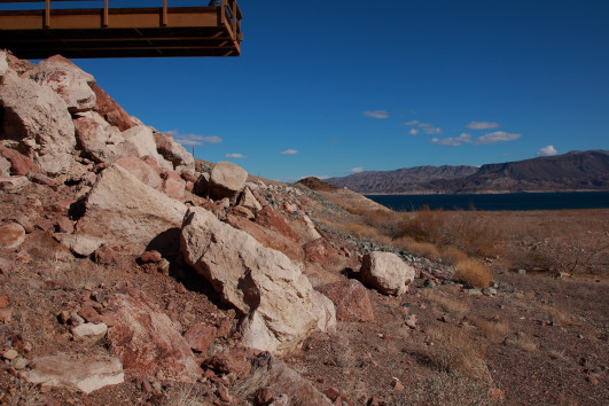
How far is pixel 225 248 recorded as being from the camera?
5375 mm

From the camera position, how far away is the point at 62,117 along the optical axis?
7.45 metres

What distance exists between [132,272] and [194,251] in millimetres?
796

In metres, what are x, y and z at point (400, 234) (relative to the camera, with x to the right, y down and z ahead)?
(4.59, 1.50, 19.53)

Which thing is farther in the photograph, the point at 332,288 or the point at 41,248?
the point at 332,288

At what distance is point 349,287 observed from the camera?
286 inches

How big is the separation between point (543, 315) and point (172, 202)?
8104mm

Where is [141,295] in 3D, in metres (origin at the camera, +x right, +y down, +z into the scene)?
(-1.79, 1.02, 4.82)

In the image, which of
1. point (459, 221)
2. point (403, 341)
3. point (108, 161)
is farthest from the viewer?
point (459, 221)

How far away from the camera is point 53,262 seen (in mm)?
5077

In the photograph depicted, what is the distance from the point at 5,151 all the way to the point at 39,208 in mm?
1556

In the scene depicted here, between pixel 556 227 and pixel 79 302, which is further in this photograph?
pixel 556 227

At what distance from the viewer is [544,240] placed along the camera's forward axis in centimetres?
2134

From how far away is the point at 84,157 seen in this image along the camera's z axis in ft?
26.2

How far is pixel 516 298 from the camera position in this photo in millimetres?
10370

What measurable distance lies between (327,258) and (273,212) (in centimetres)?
184

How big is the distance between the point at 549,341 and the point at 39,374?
25.5ft

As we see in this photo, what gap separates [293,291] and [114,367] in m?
2.21

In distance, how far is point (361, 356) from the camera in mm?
5680

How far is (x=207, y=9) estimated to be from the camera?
9872 millimetres

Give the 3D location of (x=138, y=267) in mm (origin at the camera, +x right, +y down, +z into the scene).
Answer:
(-2125, 834, 5587)

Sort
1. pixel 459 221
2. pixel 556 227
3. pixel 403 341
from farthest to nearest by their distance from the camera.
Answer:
pixel 556 227 → pixel 459 221 → pixel 403 341

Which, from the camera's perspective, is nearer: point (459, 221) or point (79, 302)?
point (79, 302)
